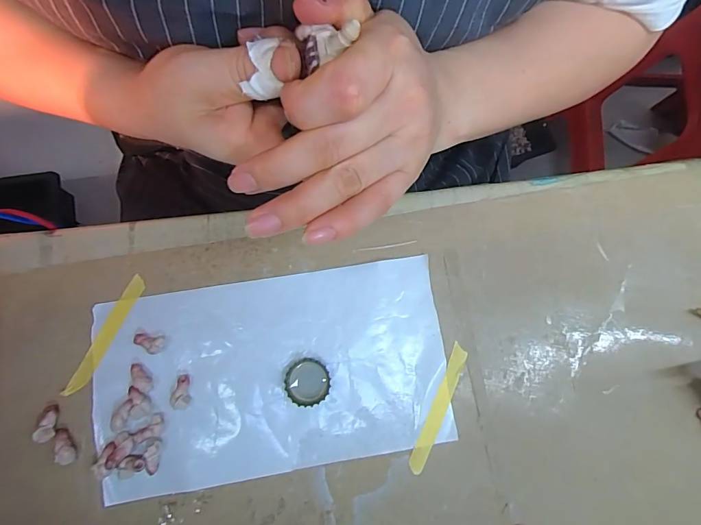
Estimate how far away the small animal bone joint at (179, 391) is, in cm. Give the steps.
Endpoints: (180, 374), (180, 409)
Actual size ≈ 2.1 cm
Size in the image = 409 - 374 = 35 px
Focal length ≈ 400 px
Depth = focal length · actual size / size in the image = 400 · 2.1 / 35 = 24.0 cm
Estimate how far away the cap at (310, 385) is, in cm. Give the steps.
Endpoints: (306, 357), (306, 406)
Actual size ≈ 3.1 cm
Size in the image = 406 - 357 = 49 px
Depth = focal length · actual size / size in the image = 400 · 3.1 / 49 = 25.3 cm
